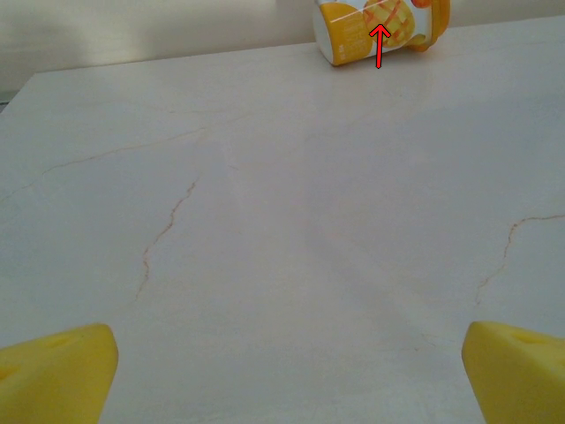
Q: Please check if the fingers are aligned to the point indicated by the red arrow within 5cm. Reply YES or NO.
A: NO
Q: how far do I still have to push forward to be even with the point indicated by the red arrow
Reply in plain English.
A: Counting only the direction the gripper points, the point indicated by the red arrow is ahead of the jaw tips by 29.8cm.
